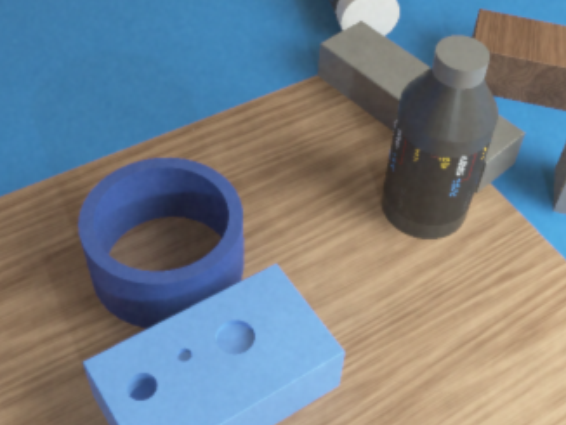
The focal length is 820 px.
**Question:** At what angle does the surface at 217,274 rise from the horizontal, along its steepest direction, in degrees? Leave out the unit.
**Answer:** 89

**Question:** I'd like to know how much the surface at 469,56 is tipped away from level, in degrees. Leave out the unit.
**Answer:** 0

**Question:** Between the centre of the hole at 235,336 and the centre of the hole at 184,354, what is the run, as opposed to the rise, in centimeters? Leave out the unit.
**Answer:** 3

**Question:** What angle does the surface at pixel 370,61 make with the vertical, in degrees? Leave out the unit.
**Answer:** 90

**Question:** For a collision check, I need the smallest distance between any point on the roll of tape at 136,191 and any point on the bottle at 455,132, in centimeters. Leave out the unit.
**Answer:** 10

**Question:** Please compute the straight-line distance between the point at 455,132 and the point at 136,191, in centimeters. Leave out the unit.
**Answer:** 20

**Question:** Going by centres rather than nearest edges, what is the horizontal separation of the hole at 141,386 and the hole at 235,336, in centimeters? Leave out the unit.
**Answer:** 5

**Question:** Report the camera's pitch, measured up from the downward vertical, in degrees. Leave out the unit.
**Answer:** 39

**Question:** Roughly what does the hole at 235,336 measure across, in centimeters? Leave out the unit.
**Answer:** 2

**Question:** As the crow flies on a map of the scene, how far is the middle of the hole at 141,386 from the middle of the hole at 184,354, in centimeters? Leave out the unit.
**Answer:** 3

